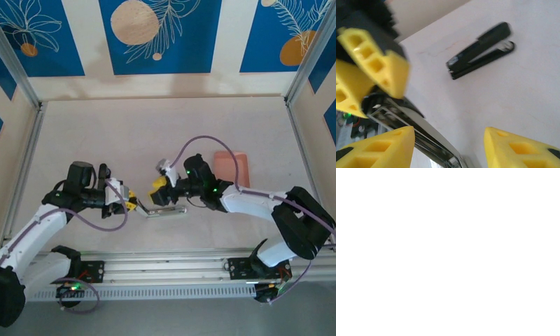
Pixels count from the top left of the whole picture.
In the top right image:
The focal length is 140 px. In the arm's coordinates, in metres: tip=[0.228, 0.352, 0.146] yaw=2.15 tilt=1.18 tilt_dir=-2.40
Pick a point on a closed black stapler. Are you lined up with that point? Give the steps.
Closed black stapler: at (481, 49)
Where the gripper would land, going straight down: (485, 164)
Offset right in the image: about 0.032 m, ignoring height (the point only appears left of the landing spot because of the viewpoint)
Offset up in the image: about 0.193 m
Image right, in the arm's axes = (cos(yaw), sin(yaw)) = (cos(2.15), sin(2.15)) = (-0.547, 0.837)
Image up, in the arm's axes = (-sin(yaw), cos(yaw)) = (-0.837, -0.547)
Move = offset right * image right + offset up * image up = 0.032 * (-0.547, 0.837) + 0.193 * (-0.837, -0.547) = (-0.179, -0.079) m
New position = tip + move = (0.228, 0.352) + (-0.179, -0.079) = (0.049, 0.273) m
Length of the move = sqrt((-0.179)^2 + (-0.079)^2) = 0.196 m
Lined up (within 0.02 m)? 0.196 >= 0.02, so no
